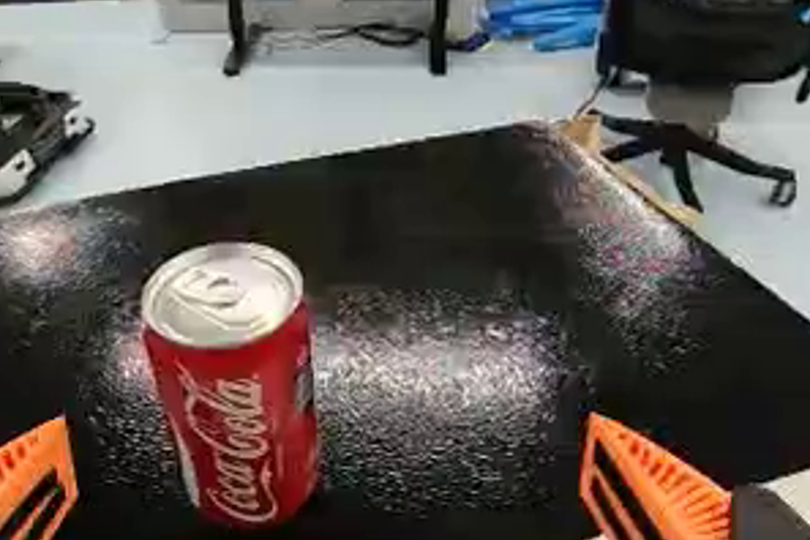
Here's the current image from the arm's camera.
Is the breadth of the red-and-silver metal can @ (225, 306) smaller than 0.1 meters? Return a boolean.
true
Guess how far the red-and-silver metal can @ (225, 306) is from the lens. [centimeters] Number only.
21.3
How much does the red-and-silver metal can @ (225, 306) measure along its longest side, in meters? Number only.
0.110
